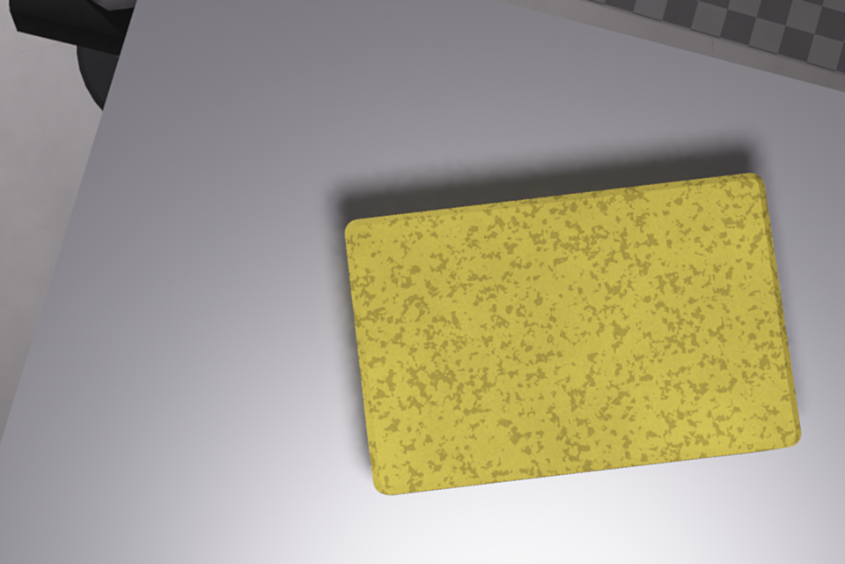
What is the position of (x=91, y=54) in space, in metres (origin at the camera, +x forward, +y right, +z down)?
(0.955, -0.192, -0.132)

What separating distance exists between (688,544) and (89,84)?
1.977 feet

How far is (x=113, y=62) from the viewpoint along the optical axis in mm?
954

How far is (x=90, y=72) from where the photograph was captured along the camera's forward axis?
0.953 metres

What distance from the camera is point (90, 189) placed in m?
0.461

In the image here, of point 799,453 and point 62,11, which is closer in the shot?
point 799,453

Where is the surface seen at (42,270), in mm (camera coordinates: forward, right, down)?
(974, -225, -7)

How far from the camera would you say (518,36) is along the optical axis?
46.5cm

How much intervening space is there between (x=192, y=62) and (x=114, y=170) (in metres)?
0.038

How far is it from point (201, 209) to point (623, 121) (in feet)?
0.396

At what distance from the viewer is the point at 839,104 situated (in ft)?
1.514

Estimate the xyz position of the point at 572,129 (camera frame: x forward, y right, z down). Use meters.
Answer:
(0.461, 0.042, -0.043)

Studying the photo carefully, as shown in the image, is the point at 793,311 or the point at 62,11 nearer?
the point at 793,311

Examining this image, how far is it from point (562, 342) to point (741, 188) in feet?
0.200

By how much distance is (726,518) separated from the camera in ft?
1.464

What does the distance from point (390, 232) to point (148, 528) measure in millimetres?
107

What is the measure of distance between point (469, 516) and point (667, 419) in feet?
0.214

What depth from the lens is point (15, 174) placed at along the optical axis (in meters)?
0.982

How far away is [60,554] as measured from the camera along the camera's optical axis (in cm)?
44.7

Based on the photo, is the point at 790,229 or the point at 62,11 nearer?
the point at 790,229

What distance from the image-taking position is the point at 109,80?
0.953m
